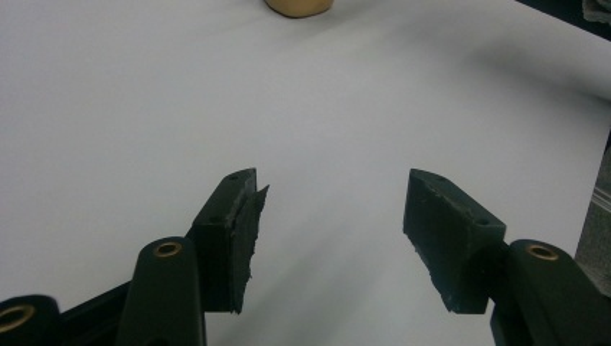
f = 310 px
distance from camera to point (466, 75)	32.2 cm
point (159, 134) z distance from camera	21.6 cm
point (290, 18) vs point (78, 227) nearer	point (78, 227)
front-most of point (251, 69), point (224, 162)	point (224, 162)
point (456, 169) z-depth	24.2 cm
